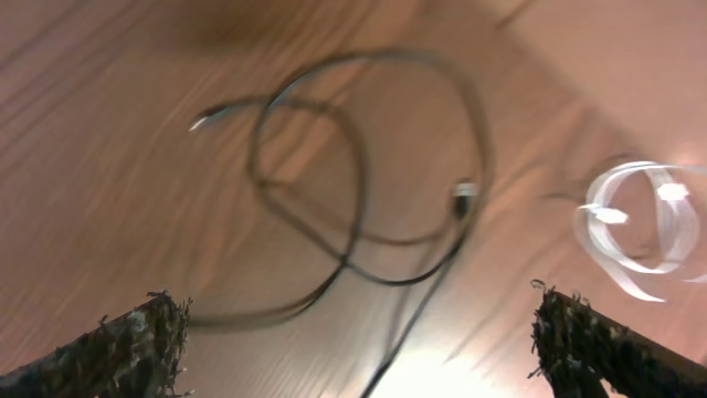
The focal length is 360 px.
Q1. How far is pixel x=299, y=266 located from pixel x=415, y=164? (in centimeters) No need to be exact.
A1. roughly 15 cm

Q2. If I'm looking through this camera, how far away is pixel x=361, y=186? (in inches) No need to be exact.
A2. roughly 13 in

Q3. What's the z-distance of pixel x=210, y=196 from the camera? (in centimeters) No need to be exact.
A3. roughly 33 cm

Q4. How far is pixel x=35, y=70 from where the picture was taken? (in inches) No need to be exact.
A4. roughly 12 in

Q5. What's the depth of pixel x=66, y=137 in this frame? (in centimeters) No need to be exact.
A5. roughly 32 cm

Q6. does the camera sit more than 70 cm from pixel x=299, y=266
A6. nope

